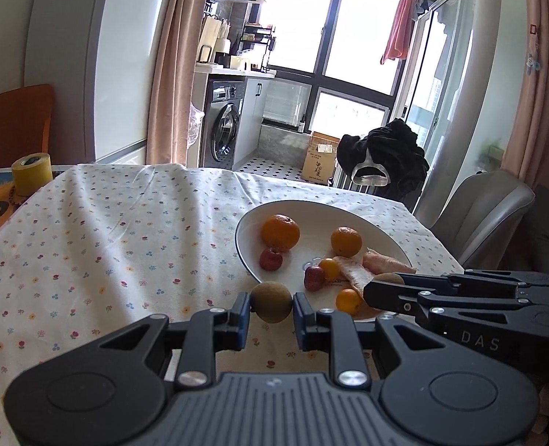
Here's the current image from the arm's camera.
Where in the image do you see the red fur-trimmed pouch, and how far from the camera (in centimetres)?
can't see any red fur-trimmed pouch

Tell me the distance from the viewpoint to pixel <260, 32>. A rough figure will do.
231 cm

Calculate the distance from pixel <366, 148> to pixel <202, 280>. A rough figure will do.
115 cm

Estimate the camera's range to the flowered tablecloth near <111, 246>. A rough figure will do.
26 cm

